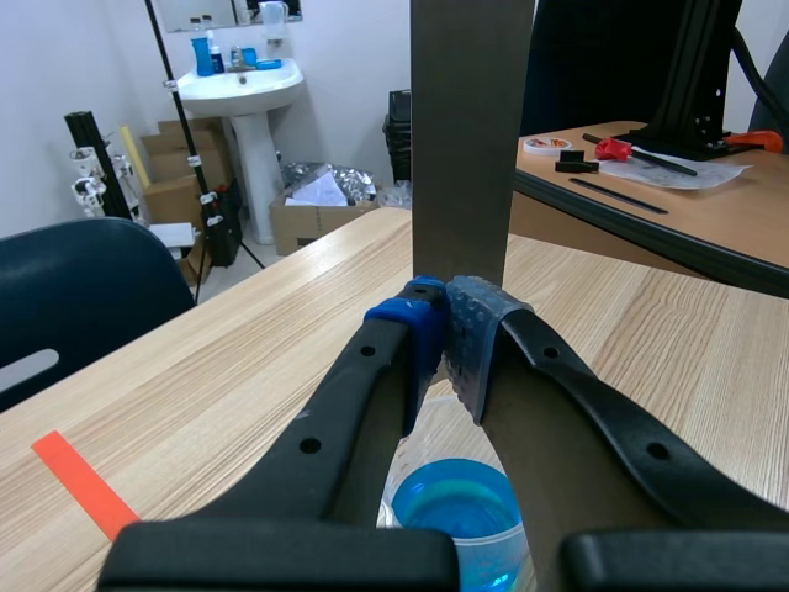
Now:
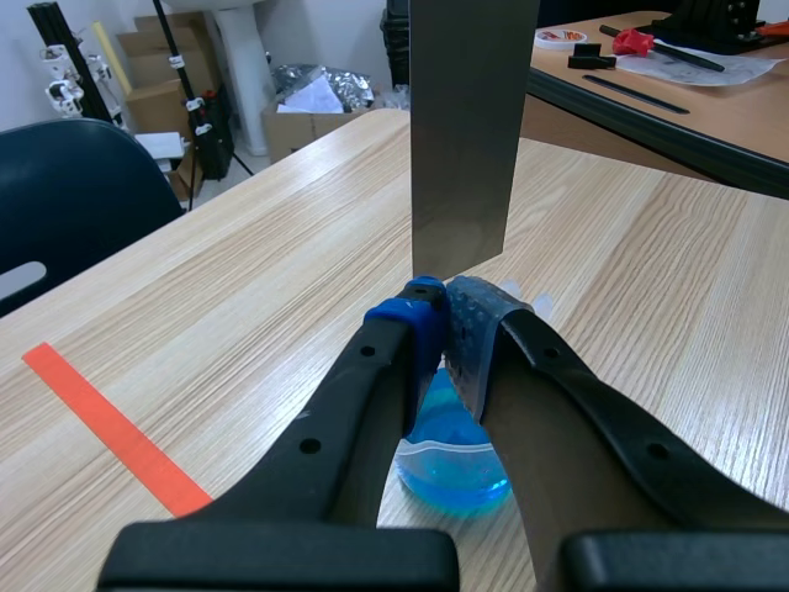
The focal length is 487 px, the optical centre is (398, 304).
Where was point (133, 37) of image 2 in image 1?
[156, 139]
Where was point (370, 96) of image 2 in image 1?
[373, 191]
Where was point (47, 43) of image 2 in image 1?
[78, 146]
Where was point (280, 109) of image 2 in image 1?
[288, 202]
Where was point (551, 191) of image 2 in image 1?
[544, 286]
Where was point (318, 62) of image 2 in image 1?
[325, 160]
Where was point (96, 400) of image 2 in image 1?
[102, 490]
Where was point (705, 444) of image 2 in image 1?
hidden
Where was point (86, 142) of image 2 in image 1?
[110, 238]
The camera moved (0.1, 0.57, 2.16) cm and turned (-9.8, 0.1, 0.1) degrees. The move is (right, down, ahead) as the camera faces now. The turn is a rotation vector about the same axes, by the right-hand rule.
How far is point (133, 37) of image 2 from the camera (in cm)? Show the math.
Same point in image 1: (156, 139)
Lens distortion: small
Corrected for the turn = (156, 139) rotated by (9.8, -0.1, -0.1) degrees = (136, 40)
Parallax in x = 136 − 133 = 3 px, too small to triangulate
Depth by eye ≈ 209.9 cm
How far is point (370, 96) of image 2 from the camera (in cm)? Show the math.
Same point in image 1: (373, 191)
Lens distortion: small
Corrected for the turn = (373, 191) rotated by (9.8, -0.1, -0.1) degrees = (370, 99)
Parallax in y = 99 − 96 = 3 px, too small to triangulate
Depth by eye ≈ 212.6 cm
